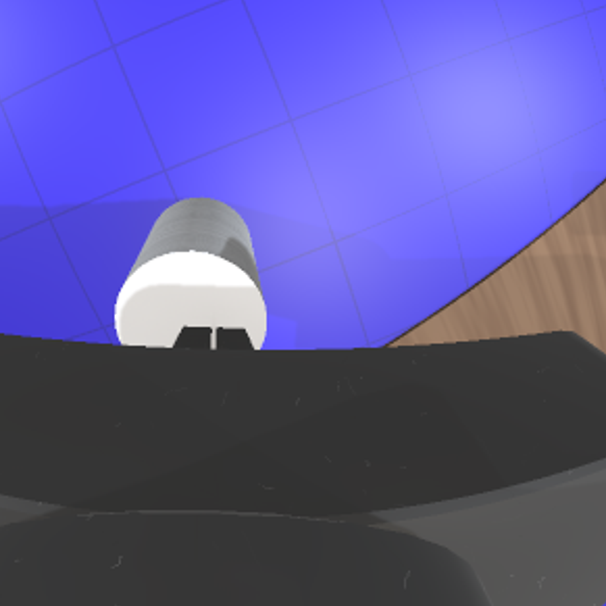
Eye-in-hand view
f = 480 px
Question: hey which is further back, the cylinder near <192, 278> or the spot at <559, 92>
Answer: Probably the spot at <559, 92>.

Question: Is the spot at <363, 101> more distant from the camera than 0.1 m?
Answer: Yes.

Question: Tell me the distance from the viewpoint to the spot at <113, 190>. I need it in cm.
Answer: That's 16.4 cm.

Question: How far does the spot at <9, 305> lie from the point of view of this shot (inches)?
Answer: Somewhere near 6.9 in.

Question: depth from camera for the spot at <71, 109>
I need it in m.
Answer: 0.149 m, roughly.

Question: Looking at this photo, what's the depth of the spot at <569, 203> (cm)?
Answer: I'd estimate 20.1 cm.

